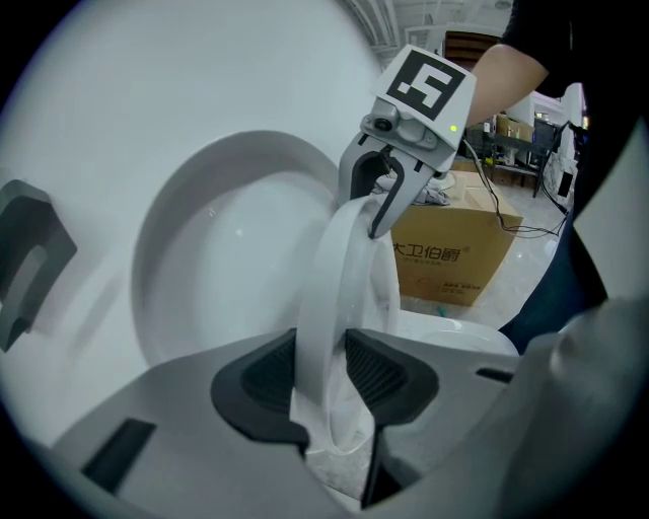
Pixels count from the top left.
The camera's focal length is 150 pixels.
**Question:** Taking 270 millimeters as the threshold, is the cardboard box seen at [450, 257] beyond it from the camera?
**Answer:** Yes.

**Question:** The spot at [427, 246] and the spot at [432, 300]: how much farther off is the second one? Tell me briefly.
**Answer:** Around 199 millimeters deeper.

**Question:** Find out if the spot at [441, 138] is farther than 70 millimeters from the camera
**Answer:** Yes.

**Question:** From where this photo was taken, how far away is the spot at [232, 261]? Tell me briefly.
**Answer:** Estimated at 115 millimeters.

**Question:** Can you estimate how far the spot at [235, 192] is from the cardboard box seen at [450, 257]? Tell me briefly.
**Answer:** Close to 836 millimeters.

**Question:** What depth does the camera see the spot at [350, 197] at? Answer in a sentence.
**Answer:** It's roughly 171 millimeters from the lens.

